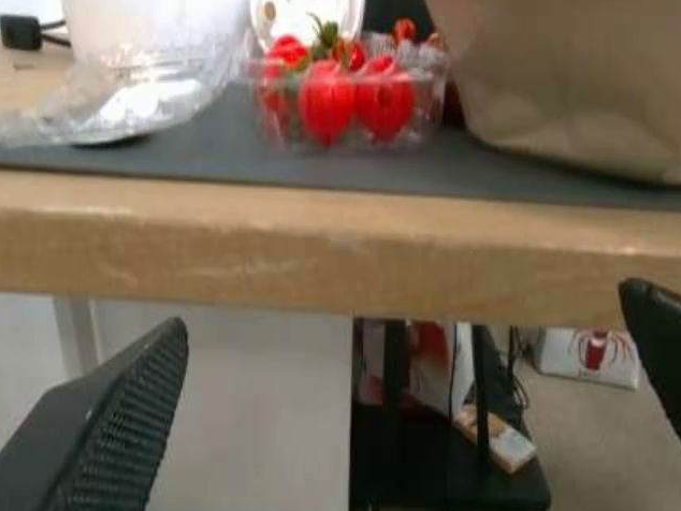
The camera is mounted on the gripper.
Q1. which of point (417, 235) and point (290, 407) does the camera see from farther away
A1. point (290, 407)

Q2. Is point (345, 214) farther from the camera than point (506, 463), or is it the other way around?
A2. point (506, 463)

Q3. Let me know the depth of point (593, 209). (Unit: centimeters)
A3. 18.6 cm

